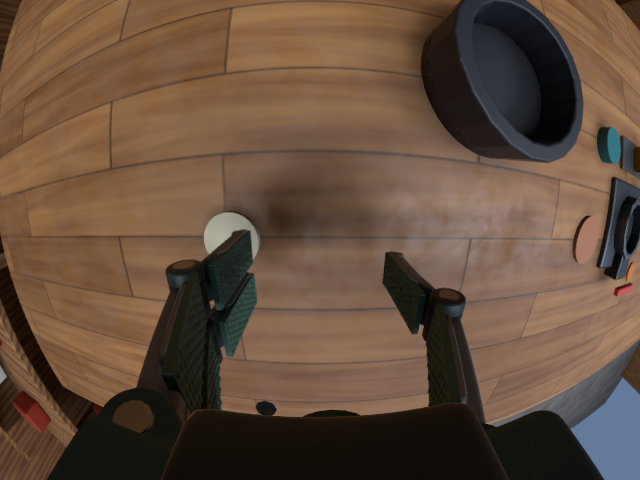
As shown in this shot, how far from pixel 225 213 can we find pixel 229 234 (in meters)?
0.020

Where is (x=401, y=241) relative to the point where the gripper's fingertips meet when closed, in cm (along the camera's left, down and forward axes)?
(-8.1, -2.6, 7.1)

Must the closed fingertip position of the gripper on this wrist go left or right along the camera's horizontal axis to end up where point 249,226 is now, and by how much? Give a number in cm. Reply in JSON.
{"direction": "left", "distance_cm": 6.4}

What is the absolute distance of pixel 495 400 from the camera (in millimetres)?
337

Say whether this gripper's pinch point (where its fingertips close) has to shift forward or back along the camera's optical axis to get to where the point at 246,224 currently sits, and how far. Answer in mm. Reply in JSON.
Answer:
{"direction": "forward", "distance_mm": 57}

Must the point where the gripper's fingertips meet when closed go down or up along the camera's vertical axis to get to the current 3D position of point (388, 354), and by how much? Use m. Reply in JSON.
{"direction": "down", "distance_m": 0.113}

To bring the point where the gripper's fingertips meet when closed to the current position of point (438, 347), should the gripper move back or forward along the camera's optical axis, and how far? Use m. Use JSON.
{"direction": "back", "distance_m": 0.082}

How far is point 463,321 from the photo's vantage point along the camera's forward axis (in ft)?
0.905

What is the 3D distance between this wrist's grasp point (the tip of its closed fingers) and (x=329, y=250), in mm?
76

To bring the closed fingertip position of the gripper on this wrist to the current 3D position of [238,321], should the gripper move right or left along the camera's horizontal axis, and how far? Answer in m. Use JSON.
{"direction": "left", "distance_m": 0.050}

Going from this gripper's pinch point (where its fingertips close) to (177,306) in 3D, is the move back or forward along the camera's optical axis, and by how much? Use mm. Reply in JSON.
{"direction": "back", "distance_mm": 93}

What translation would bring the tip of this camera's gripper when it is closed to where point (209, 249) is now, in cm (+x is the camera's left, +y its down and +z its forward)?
(10.8, -1.8, 6.3)

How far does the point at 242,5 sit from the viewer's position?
0.567ft

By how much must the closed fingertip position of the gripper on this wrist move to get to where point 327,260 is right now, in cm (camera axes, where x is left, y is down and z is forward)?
(-0.8, -0.7, 7.6)

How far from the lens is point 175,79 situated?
194 millimetres

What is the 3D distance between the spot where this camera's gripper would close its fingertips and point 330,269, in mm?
80

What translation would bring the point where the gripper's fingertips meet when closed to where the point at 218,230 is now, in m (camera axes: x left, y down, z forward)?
(0.096, -0.036, 0.058)

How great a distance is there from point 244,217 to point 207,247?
0.050 meters

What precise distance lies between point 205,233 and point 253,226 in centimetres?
5.0

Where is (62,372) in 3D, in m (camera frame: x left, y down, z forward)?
(0.619, 0.319, 0.333)
